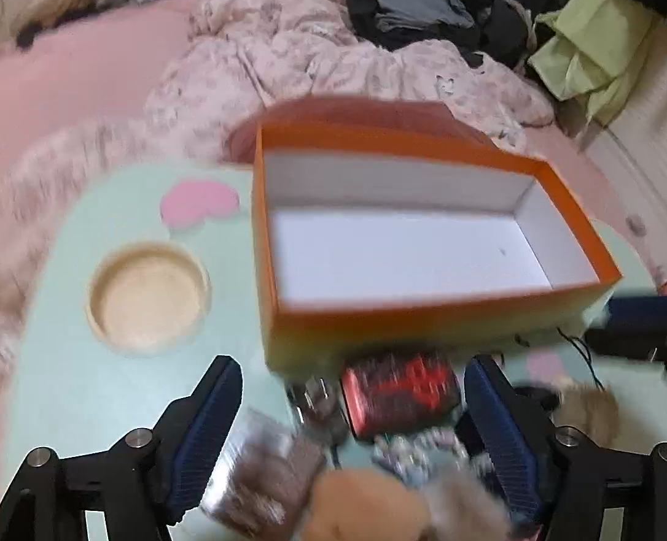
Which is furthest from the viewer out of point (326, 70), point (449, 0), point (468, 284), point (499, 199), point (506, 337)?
point (449, 0)

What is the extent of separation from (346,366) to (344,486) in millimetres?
62

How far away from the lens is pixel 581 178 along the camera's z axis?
31.93 inches

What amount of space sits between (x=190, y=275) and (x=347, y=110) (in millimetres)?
212

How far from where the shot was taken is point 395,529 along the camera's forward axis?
5.00 inches

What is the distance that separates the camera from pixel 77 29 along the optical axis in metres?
0.755

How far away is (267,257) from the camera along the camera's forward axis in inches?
6.31

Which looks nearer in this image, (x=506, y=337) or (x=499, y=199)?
(x=506, y=337)

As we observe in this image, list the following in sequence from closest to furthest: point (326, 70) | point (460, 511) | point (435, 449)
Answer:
point (460, 511) < point (435, 449) < point (326, 70)

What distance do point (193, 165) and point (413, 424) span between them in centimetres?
24.3

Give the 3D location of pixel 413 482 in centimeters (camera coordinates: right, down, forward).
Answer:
(3.7, 10.2, 15.8)

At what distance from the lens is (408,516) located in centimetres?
13.1

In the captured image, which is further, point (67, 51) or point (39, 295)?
point (67, 51)

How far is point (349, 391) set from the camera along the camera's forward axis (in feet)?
0.580

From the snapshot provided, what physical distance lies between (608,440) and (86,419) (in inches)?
10.19

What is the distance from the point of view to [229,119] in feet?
1.592

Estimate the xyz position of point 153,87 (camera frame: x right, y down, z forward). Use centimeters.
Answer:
(-34.6, -34.3, 59.9)

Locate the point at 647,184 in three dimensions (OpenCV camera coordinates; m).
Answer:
(0.836, -0.226, 0.736)

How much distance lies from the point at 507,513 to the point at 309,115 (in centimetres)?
33.1

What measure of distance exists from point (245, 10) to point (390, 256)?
32.99 inches

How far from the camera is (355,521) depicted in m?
0.130

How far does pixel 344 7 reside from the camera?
82.5 cm

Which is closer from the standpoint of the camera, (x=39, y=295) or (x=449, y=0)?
(x=39, y=295)
